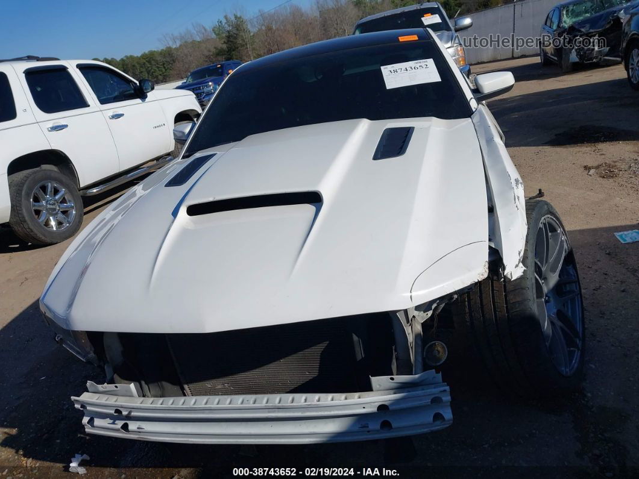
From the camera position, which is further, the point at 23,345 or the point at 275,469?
the point at 23,345

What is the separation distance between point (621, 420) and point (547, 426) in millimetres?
297

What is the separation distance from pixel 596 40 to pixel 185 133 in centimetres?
1001

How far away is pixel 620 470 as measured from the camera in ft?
6.09

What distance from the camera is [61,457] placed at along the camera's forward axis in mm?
2486

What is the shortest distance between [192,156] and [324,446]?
5.94 feet

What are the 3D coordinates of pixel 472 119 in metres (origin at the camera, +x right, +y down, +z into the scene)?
(0.81, -0.63, 2.63)

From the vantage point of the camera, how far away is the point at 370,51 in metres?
3.21

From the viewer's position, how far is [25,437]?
268 cm

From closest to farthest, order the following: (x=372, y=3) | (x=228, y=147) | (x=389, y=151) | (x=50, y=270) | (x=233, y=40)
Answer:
(x=389, y=151) → (x=228, y=147) → (x=50, y=270) → (x=233, y=40) → (x=372, y=3)

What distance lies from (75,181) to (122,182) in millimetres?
530

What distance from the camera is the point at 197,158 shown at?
9.29ft

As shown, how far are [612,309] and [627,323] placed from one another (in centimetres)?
15

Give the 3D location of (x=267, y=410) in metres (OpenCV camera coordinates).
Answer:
(-0.17, 0.56, 1.64)

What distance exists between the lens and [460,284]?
5.21 ft

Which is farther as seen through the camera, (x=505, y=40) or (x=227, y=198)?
(x=505, y=40)

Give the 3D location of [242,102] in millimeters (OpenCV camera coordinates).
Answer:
(-506, -900, 3273)

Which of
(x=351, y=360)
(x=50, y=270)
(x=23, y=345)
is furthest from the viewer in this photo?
(x=50, y=270)

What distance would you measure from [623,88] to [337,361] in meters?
8.60

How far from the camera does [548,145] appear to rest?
6035mm

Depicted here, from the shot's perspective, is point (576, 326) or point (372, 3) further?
point (372, 3)

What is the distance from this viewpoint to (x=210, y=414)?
1.69 metres

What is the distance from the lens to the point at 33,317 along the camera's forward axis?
4035 mm
